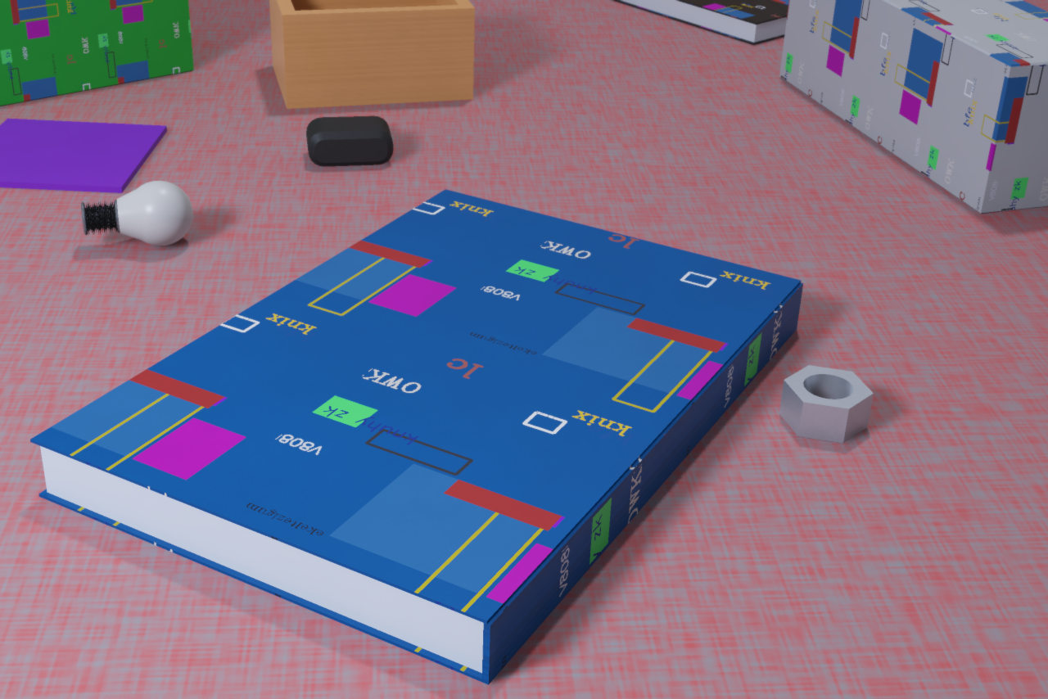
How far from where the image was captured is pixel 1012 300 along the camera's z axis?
0.571 meters

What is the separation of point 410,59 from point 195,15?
0.670 feet

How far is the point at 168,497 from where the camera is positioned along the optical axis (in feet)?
1.324

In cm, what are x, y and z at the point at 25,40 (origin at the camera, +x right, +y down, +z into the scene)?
(-25.0, -15.5, 71.9)

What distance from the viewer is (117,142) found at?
2.232 ft

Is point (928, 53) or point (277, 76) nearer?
point (928, 53)

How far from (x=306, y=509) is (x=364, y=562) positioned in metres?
0.029

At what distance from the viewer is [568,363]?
47.2 cm

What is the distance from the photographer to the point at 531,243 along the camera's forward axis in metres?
0.554

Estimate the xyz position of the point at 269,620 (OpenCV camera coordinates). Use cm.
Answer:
(-6.8, 7.3, 38.6)

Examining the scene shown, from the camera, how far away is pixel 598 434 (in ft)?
1.427

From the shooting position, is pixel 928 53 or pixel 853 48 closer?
pixel 928 53

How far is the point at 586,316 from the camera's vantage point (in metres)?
0.502

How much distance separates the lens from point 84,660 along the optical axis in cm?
36.9

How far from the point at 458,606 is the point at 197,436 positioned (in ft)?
0.362

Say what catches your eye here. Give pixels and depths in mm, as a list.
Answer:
- book (430, 421): 438 mm
- tile (74, 154): 665 mm

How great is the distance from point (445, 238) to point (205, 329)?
9.8 centimetres

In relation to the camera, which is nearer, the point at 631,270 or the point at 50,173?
the point at 631,270
